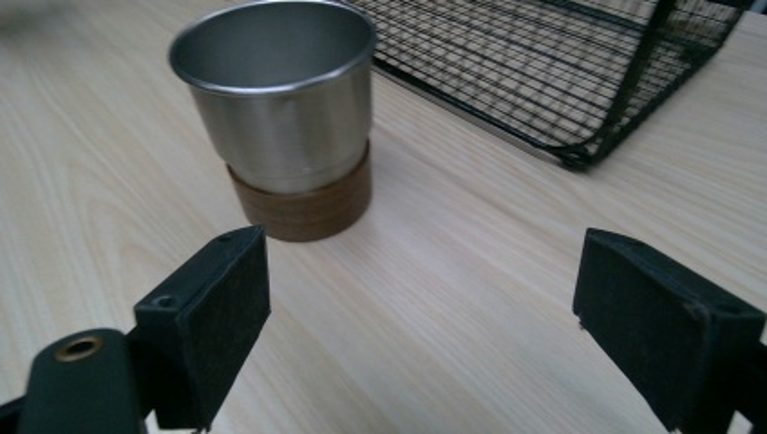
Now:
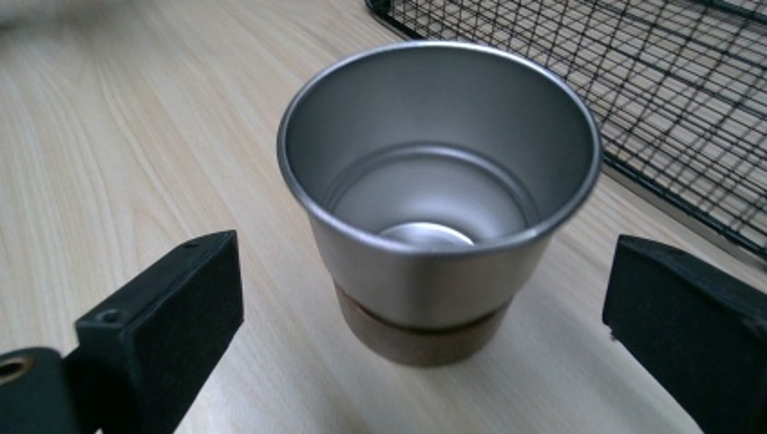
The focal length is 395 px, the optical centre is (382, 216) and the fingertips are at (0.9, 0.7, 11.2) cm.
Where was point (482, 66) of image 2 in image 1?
[313, 14]
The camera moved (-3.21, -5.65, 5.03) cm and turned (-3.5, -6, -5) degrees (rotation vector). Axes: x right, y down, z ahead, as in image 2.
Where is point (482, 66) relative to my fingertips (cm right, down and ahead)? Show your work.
In image 1: (313, 14)
Lens distortion: small
Corrected for the turn = (313, 14) rotated by (3.5, 6, 5) degrees = (373, -19)
Shift in x = 373 - 482 = -109 px
Pixels from centre = 373 - 382 = -9 px
Depth = (focal length * move right - pixels from centre * move ahead) / shift = (395 * (-3.21) - (-9) * 5.03) / (-109) = (-1267.95 - (-45.27)) / (-109) = -1222.68 / (-109) = 11.2 cm
Right of the camera = (x - centre x) * depth / focal length = (482 - 382) * 11.2 / 395 = 2.8 cm
Down from the camera = (y - centre y) * depth / focal length = (66 - 216) * 11.2 / 395 = -4.3 cm
From the fingertips = (right, down, depth) - fingertips = (2.8, -4.3, 11.2) - (0.9, 0.7, 11.2) = (1.9, -5.0, 0.0) cm
Would closing now pinch that exact spot? no
